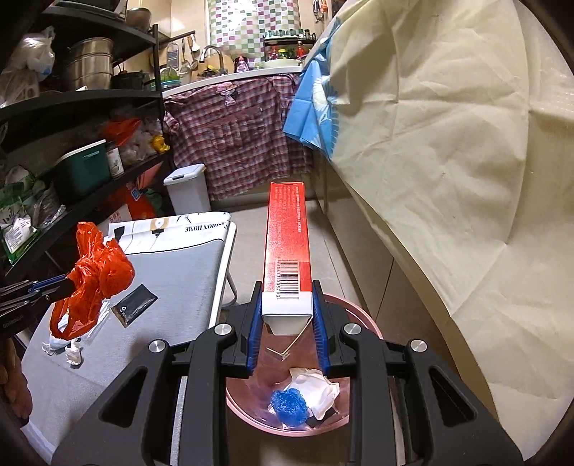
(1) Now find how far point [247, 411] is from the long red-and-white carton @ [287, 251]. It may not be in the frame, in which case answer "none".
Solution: approximately 269 mm
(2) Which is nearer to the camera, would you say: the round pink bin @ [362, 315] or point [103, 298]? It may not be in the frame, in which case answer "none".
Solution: point [103, 298]
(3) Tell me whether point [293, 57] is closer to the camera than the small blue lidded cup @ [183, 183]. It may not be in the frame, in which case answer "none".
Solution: none
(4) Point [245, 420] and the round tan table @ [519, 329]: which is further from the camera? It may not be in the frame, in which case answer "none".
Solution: none
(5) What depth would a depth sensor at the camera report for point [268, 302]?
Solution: approximately 104 mm
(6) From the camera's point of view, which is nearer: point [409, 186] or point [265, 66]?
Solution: point [409, 186]
